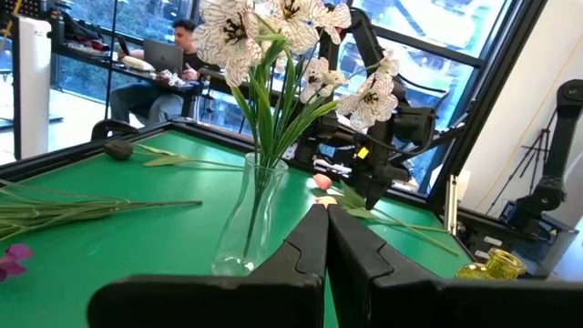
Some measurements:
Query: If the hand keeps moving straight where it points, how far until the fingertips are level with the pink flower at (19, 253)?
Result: The pink flower at (19, 253) is 5 inches ahead.
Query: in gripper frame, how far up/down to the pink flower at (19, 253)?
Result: Move 4 inches down.
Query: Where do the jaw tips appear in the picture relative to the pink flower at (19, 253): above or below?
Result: In the picture, the jaw tips are above the pink flower at (19, 253).
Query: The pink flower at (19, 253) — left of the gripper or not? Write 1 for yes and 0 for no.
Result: 1
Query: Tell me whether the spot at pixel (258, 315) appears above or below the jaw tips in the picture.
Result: In the picture, the spot at pixel (258, 315) is below the jaw tips.
